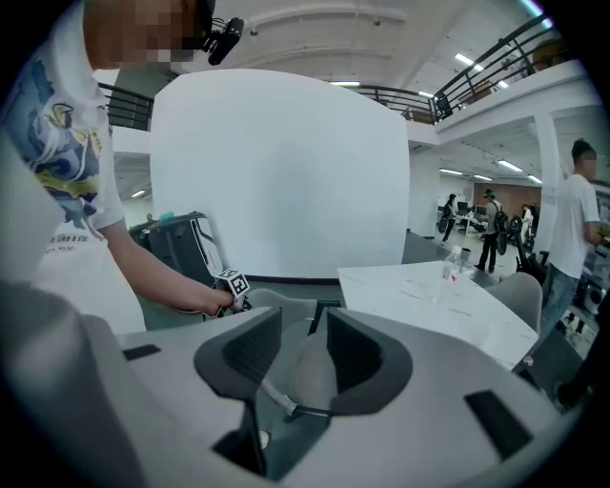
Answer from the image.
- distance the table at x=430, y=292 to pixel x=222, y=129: 2.50 m
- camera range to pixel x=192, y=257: 1.39 m
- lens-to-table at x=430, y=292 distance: 0.48 m
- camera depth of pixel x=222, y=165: 1.58 m
